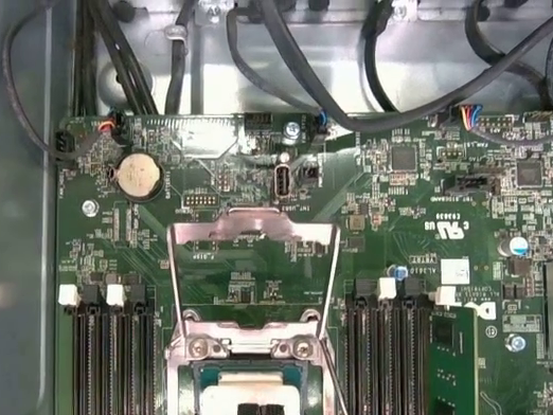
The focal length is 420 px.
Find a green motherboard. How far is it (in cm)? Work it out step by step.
Position in the image: (451, 221)
Endpoints: (60, 301), (546, 313)
Span in the image = √((546 - 60)² + (313 - 301)²) = 486 px
Actual span ≈ 21.6 cm
Distance = focal length · actual span / span in the image = 420 · 21.6 / 486 = 18.7 cm
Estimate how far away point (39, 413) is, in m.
0.183
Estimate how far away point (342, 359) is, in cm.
18.9
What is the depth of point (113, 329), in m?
0.190
